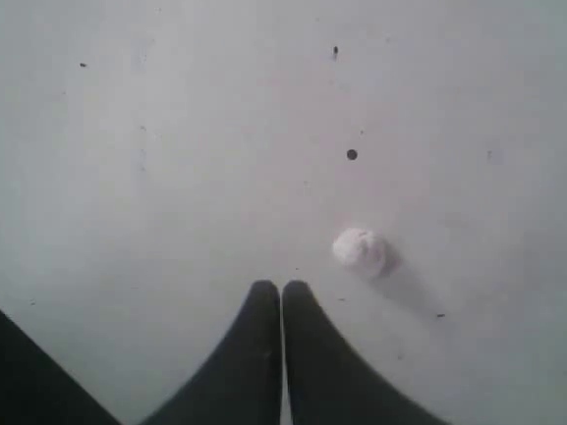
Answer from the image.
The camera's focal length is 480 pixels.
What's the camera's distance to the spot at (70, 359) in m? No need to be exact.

roughly 0.26 meters

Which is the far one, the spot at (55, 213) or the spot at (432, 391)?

the spot at (55, 213)

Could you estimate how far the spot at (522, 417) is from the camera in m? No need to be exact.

roughly 0.20 meters

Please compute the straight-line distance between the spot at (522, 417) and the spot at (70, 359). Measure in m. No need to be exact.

roughly 0.22 meters

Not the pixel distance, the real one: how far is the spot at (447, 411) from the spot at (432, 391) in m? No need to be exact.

roughly 0.01 meters

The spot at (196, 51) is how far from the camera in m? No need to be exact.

roughly 0.21 meters

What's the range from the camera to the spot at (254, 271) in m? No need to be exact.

roughly 0.22 meters

